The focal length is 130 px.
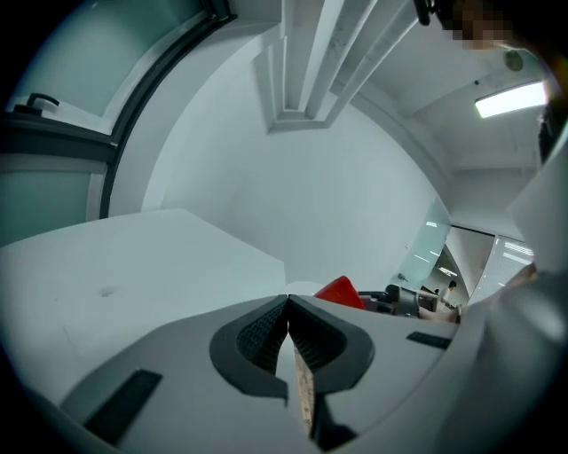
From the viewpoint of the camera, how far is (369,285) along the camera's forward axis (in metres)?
1.55

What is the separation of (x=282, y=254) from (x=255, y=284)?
3.476 feet

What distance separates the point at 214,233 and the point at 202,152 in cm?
40.4

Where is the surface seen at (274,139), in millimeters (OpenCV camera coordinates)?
(-110, -912, 1228)

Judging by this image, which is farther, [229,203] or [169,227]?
[229,203]

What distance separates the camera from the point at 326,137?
1238 mm

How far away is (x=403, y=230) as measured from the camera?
1440 millimetres

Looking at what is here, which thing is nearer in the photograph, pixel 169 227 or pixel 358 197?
pixel 169 227

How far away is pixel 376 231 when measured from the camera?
142.6 centimetres

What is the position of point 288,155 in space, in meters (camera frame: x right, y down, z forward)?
(0.035, -0.738, 1.260)

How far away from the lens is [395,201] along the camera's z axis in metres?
1.37

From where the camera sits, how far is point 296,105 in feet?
3.64

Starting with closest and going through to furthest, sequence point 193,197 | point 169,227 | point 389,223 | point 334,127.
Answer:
point 169,227
point 193,197
point 334,127
point 389,223

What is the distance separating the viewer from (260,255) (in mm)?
602

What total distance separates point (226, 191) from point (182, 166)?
0.64 m

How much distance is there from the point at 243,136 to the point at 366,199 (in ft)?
4.50

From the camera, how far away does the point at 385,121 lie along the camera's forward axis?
127.9 cm

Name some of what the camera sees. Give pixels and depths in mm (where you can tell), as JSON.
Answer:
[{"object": "watermelon", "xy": [342, 290], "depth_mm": 157}, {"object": "table", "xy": [133, 265]}]
